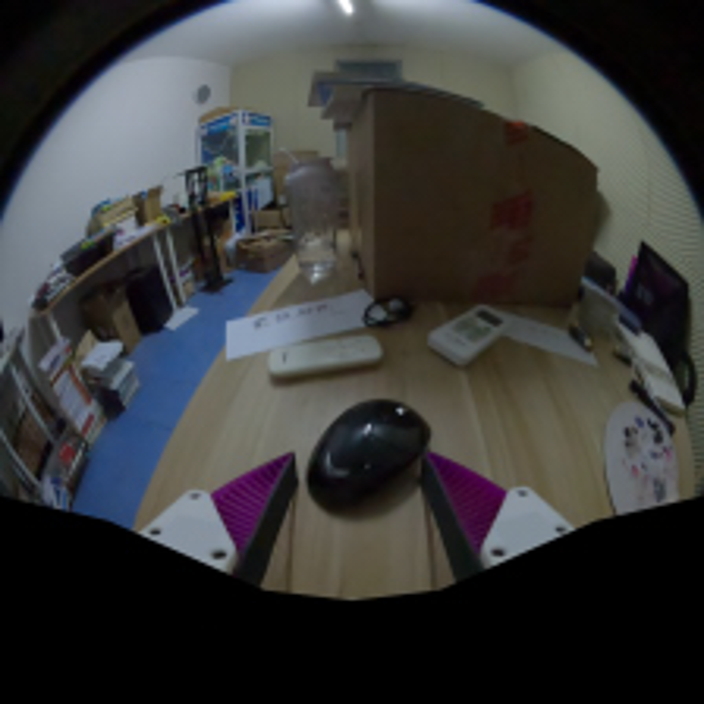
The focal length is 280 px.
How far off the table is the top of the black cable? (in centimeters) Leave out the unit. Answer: 1.9
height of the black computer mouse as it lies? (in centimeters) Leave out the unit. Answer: 4.4
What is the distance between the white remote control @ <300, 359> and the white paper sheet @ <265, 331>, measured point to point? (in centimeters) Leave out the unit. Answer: 9.8
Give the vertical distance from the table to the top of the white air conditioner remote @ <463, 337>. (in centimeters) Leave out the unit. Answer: 1.9
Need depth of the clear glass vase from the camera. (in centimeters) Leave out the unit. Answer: 37.1
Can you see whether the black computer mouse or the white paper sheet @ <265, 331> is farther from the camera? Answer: white paper sheet
